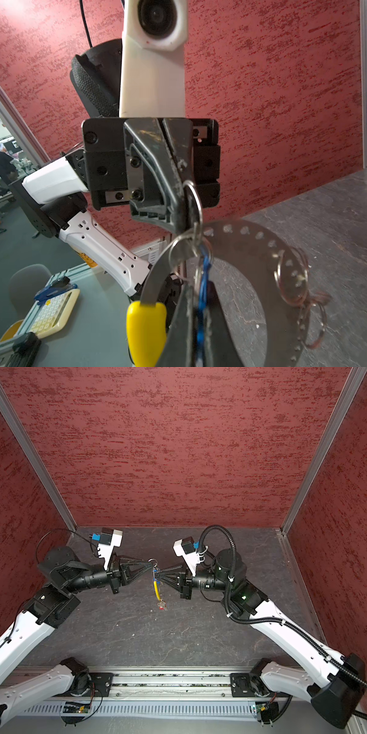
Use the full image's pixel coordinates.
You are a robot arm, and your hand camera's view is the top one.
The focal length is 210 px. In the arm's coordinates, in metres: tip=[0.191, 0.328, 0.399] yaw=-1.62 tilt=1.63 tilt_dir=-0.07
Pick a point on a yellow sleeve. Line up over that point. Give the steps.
Yellow sleeve: pixel (146, 330)
Spot straight below the gripper: (192, 296)
Gap right in the image ≈ -0.022 m
Gap up in the image ≈ -0.010 m
Image right, in the arm's axes = (cos(yaw), sin(yaw)) = (cos(-1.62), sin(-1.62)) = (-0.049, -0.999)
Image up, in the arm's axes = (-sin(yaw), cos(yaw)) = (0.999, -0.049)
Move = gap right × image right + gap up × image up = -0.022 × (-0.049, -0.999) + (-0.010) × (0.999, -0.049) = (-0.009, 0.022) m
Goal = tip + move = (0.191, 0.328) + (-0.009, 0.022) = (0.182, 0.350) m
Length of the move = √((-0.009)² + 0.022²) = 0.024 m
Lined up before moving (within 0.02 m)? 0.024 ≥ 0.02, so no
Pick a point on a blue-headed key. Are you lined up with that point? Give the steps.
Blue-headed key: pixel (203, 286)
Spot straight below the gripper: (192, 296)
Gap right in the image ≈ 0.008 m
Gap up in the image ≈ -0.006 m (measured parallel to the ground, though from here the point appears above the landing spot)
Image right, in the arm's axes = (cos(yaw), sin(yaw)) = (cos(-1.62), sin(-1.62)) = (-0.049, -0.999)
Image up, in the arm's axes = (-sin(yaw), cos(yaw)) = (0.999, -0.049)
Move = gap right × image right + gap up × image up = 0.008 × (-0.049, -0.999) + (-0.006) × (0.999, -0.049) = (-0.006, -0.008) m
Goal = tip + move = (0.191, 0.328) + (-0.006, -0.008) = (0.185, 0.320) m
Length of the move = √((-0.006)² + (-0.008)²) = 0.010 m
Lined up (within 0.02 m)? 0.010 < 0.02, so yes
